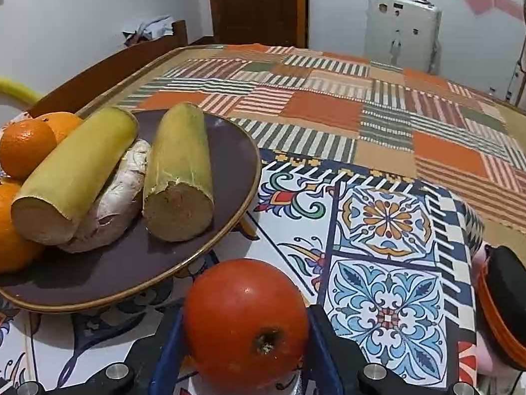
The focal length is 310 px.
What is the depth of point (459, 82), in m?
1.388
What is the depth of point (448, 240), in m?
0.159
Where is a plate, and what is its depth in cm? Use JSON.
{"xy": [61, 282], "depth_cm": 13.9}
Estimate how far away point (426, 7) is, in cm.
95.1
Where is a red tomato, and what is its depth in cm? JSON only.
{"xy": [245, 316], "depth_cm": 9.6}
